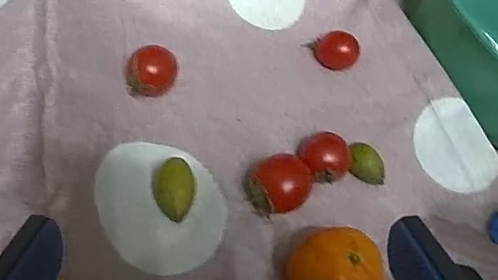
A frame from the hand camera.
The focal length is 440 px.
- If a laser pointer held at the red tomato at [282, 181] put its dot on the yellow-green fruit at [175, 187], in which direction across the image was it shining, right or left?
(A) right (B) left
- B
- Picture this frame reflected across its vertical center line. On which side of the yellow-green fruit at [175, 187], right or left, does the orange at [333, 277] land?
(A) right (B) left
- B
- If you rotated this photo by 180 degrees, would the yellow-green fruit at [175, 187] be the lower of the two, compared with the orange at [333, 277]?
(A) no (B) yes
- B
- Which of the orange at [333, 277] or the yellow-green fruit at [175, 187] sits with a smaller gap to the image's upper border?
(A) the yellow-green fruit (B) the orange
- A
